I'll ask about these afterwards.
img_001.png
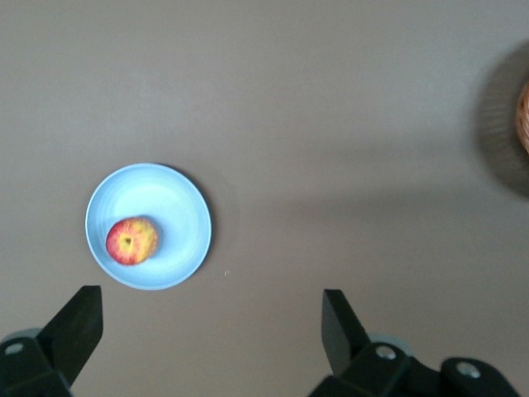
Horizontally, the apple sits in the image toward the left.
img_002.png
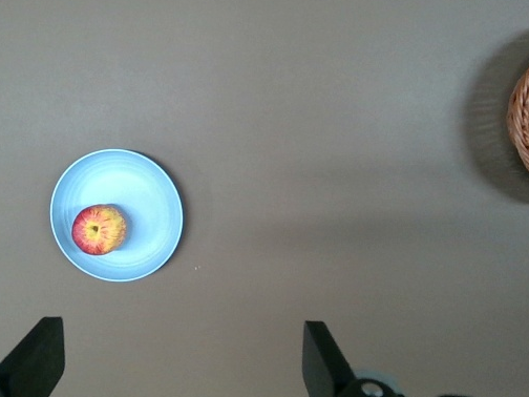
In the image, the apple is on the left.
